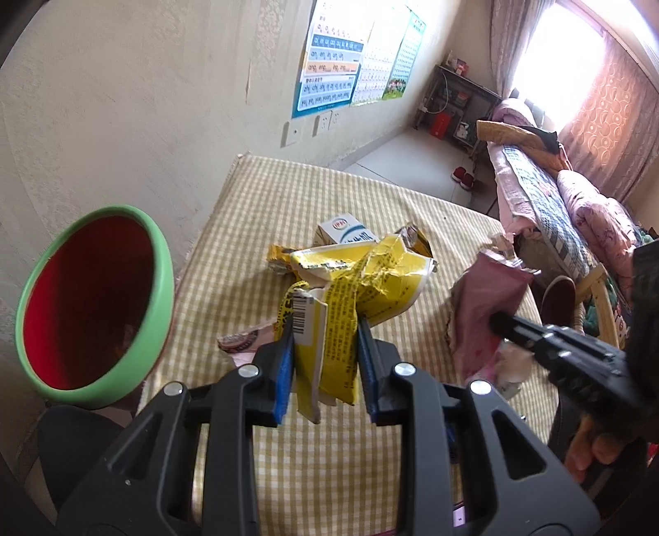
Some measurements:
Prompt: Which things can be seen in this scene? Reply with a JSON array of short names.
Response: ["table with cloth", "wrappers", "small box", "round bin", "wall calendars", "bed", "curtains", "window", "shoes", "grippers"]

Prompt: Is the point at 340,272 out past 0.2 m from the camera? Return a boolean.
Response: false

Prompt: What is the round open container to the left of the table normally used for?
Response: It is normally used for holding rubbish.

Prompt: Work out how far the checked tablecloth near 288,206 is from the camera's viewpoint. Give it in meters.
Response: 0.35 m

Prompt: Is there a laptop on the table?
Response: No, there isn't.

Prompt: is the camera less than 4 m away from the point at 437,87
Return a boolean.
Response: true

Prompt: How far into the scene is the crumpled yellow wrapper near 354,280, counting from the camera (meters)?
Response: 0.12 m

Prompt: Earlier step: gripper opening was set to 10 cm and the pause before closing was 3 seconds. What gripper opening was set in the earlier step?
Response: The gripper opening was set to 10 cm.

